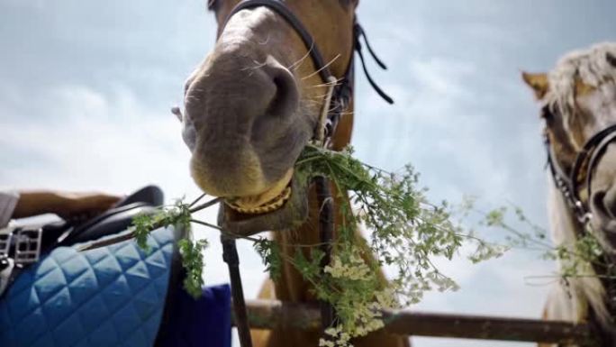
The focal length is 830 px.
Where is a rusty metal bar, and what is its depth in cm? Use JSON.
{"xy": [425, 324], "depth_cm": 217.1}
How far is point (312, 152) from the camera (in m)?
1.338
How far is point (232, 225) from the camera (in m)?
1.309
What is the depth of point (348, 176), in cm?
131.8
